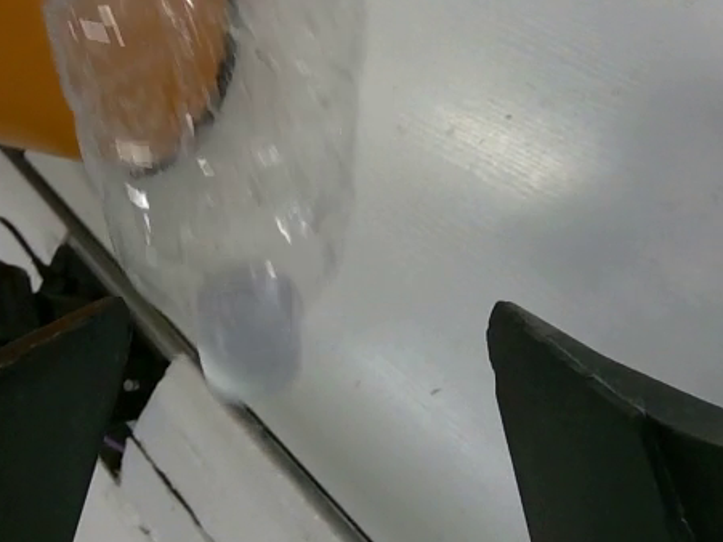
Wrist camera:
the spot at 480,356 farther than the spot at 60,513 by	28 centimetres.
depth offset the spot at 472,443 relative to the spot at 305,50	-8 centimetres.
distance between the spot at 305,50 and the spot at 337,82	4 centimetres.
